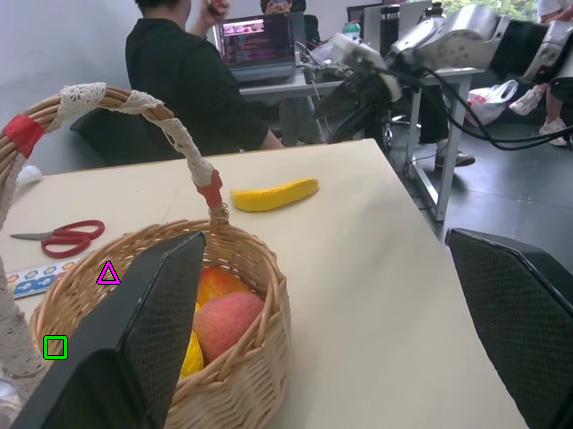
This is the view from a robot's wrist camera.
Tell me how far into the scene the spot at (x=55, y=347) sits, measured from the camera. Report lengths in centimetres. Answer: approx. 27.2 centimeters
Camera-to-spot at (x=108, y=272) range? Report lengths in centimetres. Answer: approx. 34.7 centimeters
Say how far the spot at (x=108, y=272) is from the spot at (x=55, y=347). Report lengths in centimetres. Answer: approx. 8.9 centimeters
